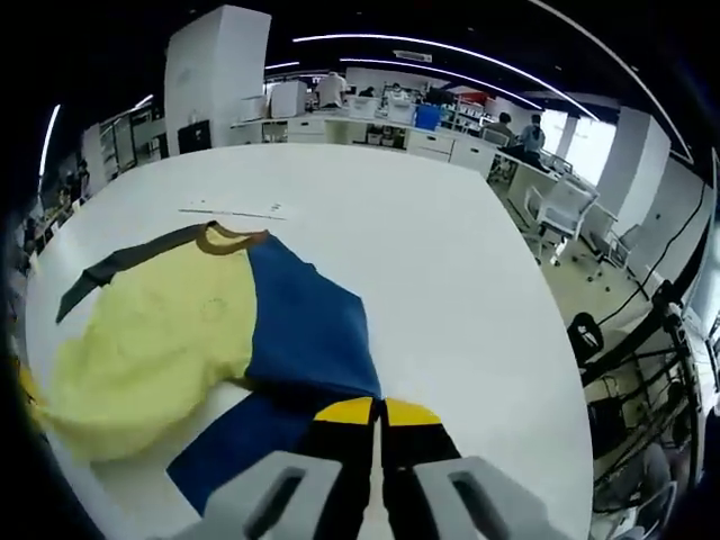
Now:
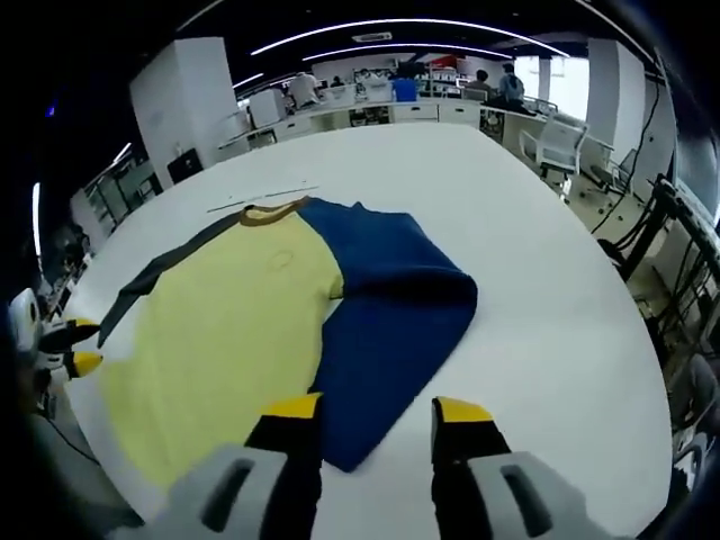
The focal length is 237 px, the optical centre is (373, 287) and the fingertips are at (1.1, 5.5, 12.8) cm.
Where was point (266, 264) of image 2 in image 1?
[198, 309]
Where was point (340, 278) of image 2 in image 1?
[248, 358]
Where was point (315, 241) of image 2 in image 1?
[249, 298]
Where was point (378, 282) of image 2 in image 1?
[278, 382]
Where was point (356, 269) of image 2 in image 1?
[267, 354]
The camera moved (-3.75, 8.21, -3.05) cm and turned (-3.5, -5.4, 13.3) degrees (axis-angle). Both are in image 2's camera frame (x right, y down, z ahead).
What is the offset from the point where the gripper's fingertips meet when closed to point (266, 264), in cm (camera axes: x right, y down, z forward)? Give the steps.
Match in image 1: (198, 309)
Lens distortion: too large to triangulate
Depth by eye ≈ 26.1 cm
Right of the camera ≈ -12.7 cm
Down from the camera ≈ -2.7 cm
From the fingertips = (right, down, depth) - fingertips = (-12.7, -2.7, 26.1) - (1.1, 5.5, 12.8) = (-13.8, -8.2, 13.3) cm
Between the fingers? no
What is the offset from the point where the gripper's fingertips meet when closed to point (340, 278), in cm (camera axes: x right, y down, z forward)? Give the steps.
Match in image 1: (248, 358)
Lens distortion: too large to triangulate
Depth by eye ≈ 21.9 cm
Right of the camera = (x - centre x) · depth / focal length = (340 - 373) · 21.9 / 237 = -3.0 cm
Down from the camera = (y - centre y) · depth / focal length = (278 - 287) · 21.9 / 237 = -0.8 cm
From the fingertips = (right, down, depth) - fingertips = (-3.0, -0.8, 21.9) - (1.1, 5.5, 12.8) = (-4.1, -6.3, 9.1) cm
Between the fingers? no
